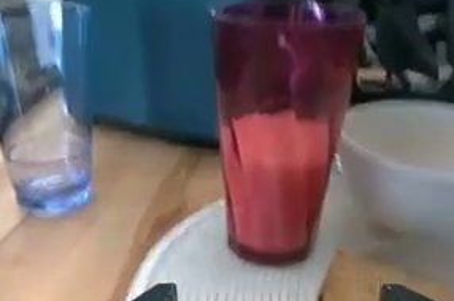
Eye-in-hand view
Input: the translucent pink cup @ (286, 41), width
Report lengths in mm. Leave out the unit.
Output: 70
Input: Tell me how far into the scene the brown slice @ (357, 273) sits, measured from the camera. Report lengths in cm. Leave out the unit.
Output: 30
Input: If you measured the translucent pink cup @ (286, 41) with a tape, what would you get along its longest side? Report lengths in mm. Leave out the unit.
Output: 170
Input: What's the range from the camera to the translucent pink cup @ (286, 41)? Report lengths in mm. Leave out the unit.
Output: 262
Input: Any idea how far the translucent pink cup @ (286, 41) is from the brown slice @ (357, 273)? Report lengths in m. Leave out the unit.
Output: 0.14
